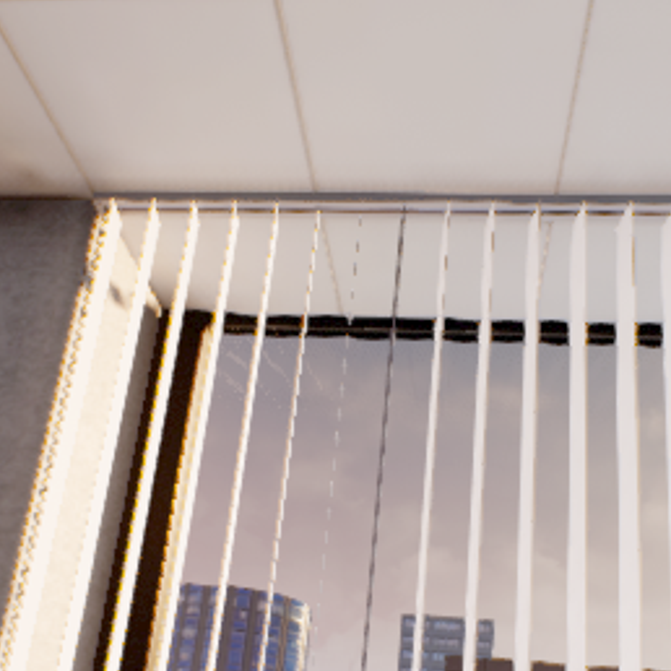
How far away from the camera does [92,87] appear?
1705 mm

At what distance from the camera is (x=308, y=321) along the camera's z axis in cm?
231

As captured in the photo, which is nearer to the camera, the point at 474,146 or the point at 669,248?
the point at 474,146

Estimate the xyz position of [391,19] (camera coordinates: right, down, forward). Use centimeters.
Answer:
(9, -49, 151)

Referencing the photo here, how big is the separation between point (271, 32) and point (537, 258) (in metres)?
0.79

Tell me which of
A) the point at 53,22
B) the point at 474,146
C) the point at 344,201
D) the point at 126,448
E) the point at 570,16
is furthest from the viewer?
the point at 126,448

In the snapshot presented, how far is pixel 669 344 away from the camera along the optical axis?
221 cm

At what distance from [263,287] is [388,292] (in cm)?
32

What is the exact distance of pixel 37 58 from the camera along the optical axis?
1662mm

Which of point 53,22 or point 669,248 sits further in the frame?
point 669,248

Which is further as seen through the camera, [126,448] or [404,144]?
[126,448]

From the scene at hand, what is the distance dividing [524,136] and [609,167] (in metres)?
0.19

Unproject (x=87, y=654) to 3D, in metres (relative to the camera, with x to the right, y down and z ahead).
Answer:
(-0.57, 0.74, 1.82)

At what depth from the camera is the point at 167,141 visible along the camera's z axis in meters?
1.80

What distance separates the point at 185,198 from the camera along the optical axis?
6.30ft

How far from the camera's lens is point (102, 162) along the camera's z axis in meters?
1.88

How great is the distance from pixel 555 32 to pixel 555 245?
56 centimetres

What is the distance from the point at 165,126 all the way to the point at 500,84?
0.65 metres

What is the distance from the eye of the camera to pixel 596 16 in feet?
4.78

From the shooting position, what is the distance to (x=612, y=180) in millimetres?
1754

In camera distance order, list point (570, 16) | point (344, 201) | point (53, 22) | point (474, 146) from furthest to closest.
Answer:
1. point (344, 201)
2. point (474, 146)
3. point (53, 22)
4. point (570, 16)

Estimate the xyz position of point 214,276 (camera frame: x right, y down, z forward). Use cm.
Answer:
(-30, -12, 219)

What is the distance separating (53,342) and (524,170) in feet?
3.37
